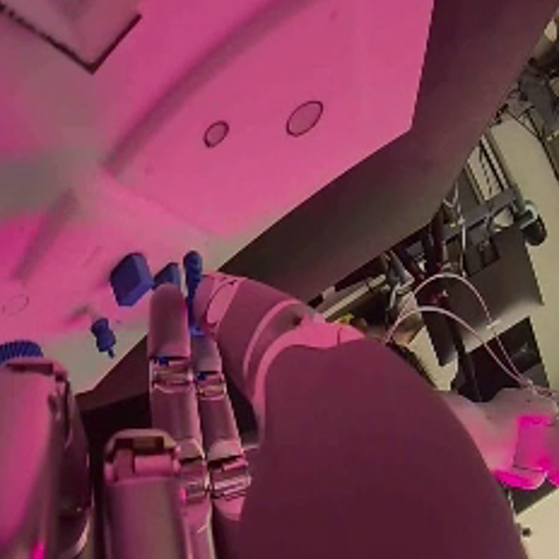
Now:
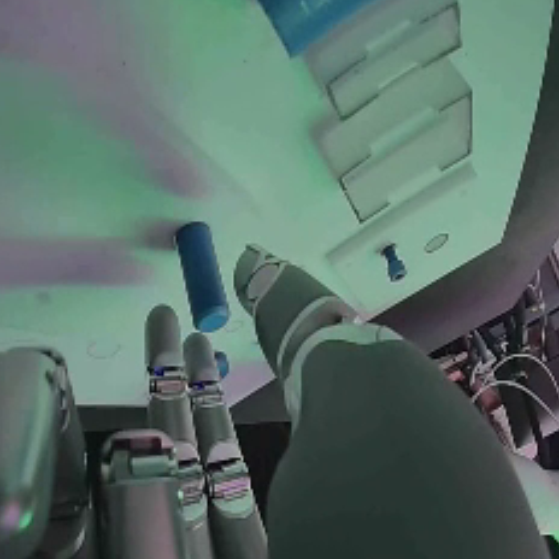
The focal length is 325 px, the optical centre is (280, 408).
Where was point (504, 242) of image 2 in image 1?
[417, 132]
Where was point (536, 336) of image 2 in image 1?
[455, 252]
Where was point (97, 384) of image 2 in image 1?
out of view
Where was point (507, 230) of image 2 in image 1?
[420, 113]
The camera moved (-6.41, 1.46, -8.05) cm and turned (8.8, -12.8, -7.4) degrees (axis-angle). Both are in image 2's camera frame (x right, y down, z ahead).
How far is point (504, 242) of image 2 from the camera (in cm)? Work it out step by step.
Match in image 1: (417, 132)
Lens distortion: too large to triangulate
Estimated depth ≈ 29.6 cm
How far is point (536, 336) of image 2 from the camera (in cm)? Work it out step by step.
Match in image 1: (455, 252)
Lens distortion: too large to triangulate
Estimated depth ≈ 119.6 cm
